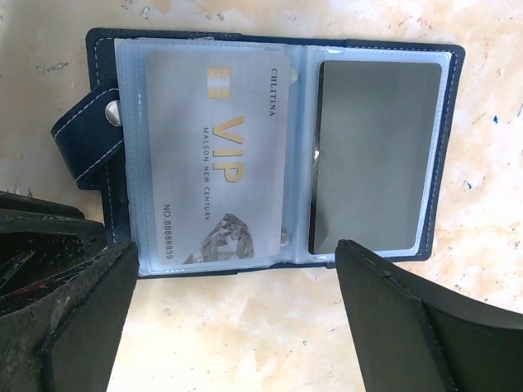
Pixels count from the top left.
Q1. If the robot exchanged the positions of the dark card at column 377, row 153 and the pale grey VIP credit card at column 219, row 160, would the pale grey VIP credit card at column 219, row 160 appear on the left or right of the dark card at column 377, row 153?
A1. right

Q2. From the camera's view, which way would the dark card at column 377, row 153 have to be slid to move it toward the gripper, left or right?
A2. left

